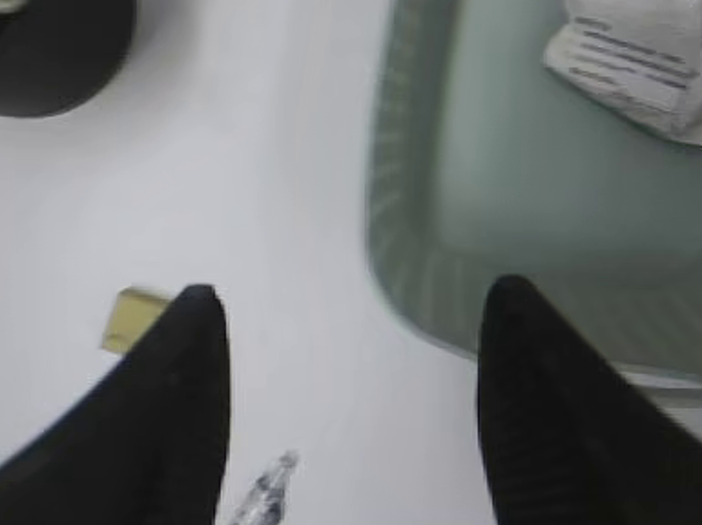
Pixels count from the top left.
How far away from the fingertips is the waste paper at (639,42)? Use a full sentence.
The gap between the jaw tips and the waste paper is about 215 millimetres.

